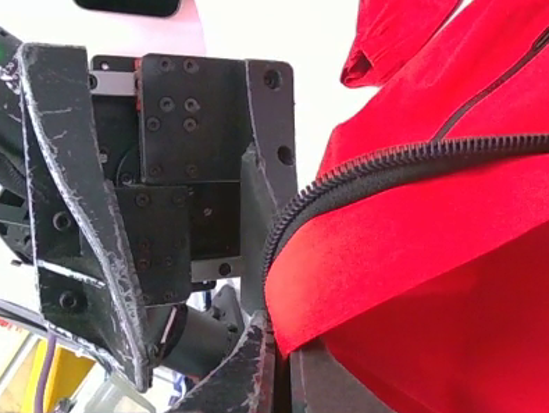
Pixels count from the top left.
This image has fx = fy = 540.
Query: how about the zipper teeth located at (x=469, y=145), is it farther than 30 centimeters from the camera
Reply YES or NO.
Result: NO.
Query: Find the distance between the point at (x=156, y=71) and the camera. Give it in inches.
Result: Roughly 8.5 inches.
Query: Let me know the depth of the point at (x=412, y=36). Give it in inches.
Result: Roughly 22.0 inches.
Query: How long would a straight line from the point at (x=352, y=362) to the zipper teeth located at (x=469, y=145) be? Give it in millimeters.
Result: Roughly 65 millimeters.
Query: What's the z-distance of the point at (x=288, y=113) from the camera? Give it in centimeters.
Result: Roughly 22.4 centimeters.
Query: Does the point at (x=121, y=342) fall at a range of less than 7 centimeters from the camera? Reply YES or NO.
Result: NO.
